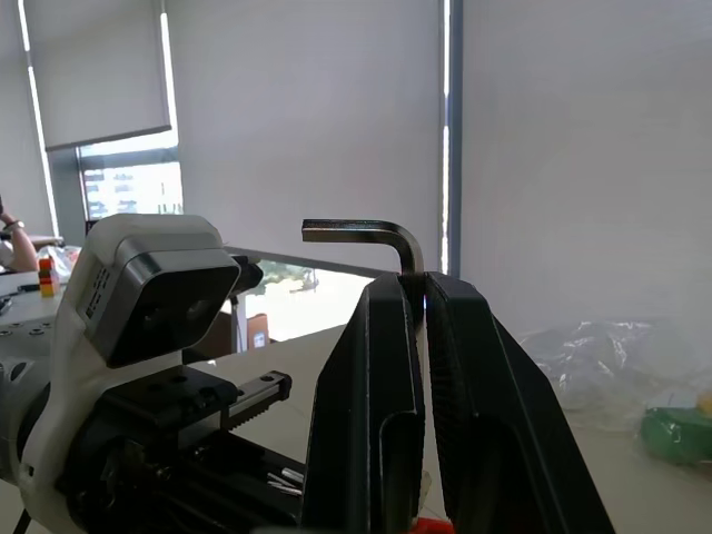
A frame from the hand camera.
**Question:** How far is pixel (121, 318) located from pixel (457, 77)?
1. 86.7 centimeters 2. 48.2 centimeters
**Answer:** 1. 86.7 centimeters

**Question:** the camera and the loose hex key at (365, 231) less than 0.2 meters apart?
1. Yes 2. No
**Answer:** 1. Yes

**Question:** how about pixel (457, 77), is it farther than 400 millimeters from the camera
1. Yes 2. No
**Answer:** 1. Yes

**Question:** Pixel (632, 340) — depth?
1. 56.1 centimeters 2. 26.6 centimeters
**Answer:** 1. 56.1 centimeters

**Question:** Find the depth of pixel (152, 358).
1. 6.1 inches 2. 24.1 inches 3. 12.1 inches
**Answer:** 1. 6.1 inches

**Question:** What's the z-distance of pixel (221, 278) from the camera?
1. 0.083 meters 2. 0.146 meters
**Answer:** 2. 0.146 meters

